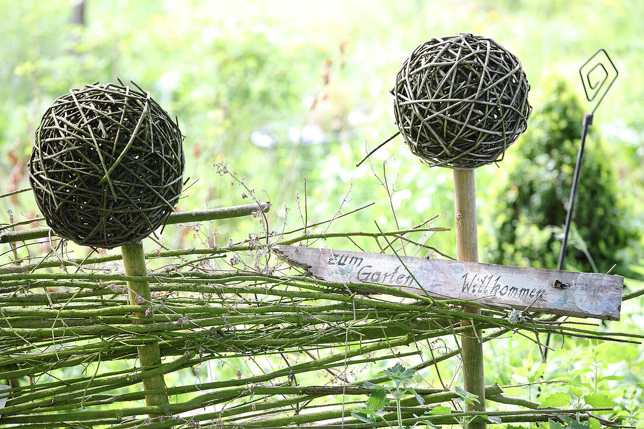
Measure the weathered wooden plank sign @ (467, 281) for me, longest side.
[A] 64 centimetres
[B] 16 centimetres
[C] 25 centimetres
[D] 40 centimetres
[A] 64 centimetres
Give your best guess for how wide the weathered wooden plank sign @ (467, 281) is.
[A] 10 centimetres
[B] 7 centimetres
[B] 7 centimetres
